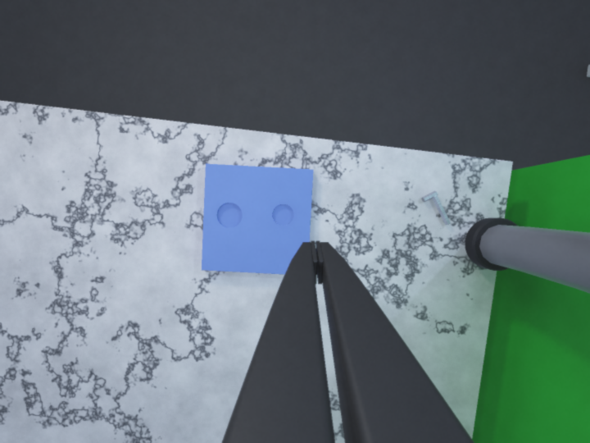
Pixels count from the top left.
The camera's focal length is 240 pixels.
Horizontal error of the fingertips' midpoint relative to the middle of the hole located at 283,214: 3.5 cm
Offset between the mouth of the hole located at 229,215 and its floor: 0.6 cm
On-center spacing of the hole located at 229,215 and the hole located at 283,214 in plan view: 9.0 cm
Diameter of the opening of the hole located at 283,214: 3.6 cm
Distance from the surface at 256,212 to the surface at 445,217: 32.3 cm
